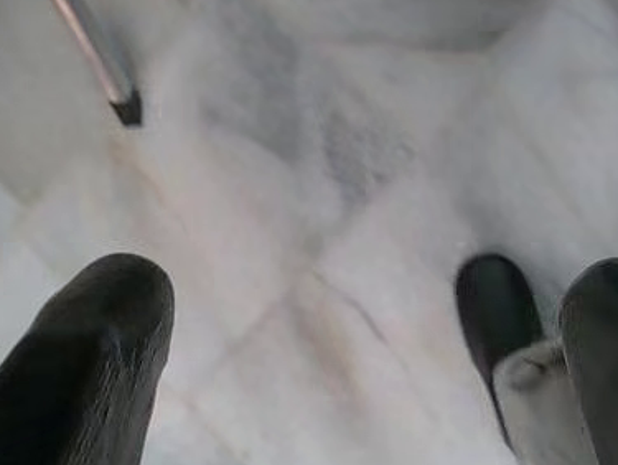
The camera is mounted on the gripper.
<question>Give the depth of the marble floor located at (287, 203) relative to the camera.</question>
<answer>Maybe 64.8 cm.</answer>
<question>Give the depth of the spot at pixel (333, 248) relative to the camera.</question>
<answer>Maybe 64.1 cm.</answer>
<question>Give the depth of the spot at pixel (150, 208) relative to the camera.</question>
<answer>Maybe 67.8 cm.</answer>
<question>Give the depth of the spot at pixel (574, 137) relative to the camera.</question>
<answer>Maybe 59.2 cm.</answer>
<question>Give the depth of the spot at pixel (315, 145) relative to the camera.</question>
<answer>Maybe 63.9 cm.</answer>
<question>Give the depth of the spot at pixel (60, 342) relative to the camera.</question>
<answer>Maybe 7.3 cm.</answer>
